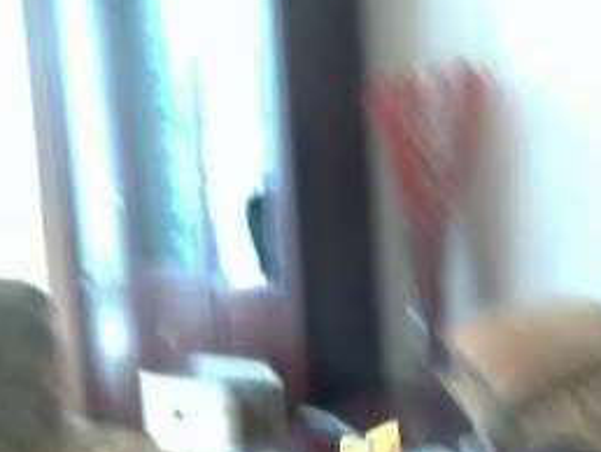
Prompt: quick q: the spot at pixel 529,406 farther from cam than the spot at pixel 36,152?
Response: no

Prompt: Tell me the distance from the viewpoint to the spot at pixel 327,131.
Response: approximately 2.58 m

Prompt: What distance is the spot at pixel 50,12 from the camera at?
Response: approximately 3.52 m

